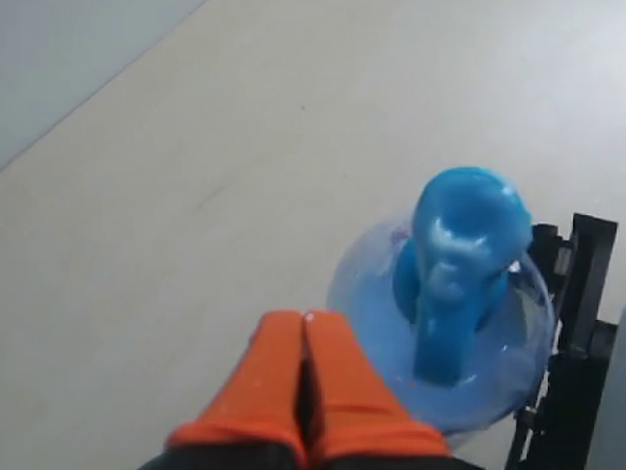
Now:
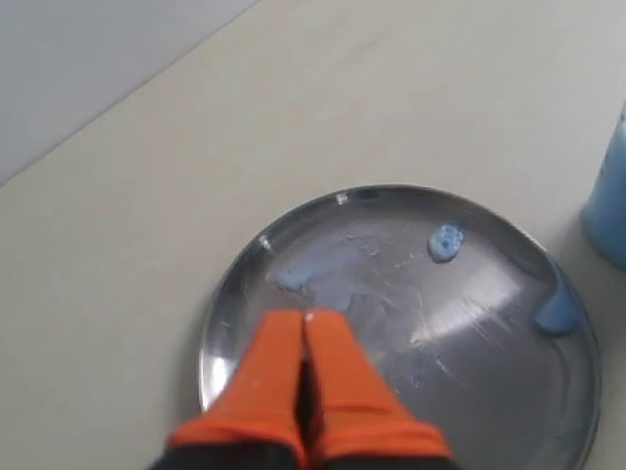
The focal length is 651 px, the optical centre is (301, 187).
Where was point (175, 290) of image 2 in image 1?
out of view
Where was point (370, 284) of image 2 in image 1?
out of view
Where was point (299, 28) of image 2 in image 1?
[121, 165]
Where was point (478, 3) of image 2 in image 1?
[340, 135]
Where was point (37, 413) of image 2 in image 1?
out of view
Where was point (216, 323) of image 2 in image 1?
out of view
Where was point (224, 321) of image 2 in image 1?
out of view
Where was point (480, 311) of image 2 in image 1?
out of view
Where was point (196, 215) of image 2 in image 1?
out of view
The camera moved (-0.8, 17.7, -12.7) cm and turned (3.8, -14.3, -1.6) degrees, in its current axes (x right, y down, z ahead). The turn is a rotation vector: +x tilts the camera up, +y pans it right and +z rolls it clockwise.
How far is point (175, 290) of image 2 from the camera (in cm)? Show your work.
Same point in image 1: out of view, so can't triangulate
Depth by eye ≈ 50.2 cm
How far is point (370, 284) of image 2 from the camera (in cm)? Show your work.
Same point in image 1: out of view, so can't triangulate
Depth by eye ≈ 47.9 cm
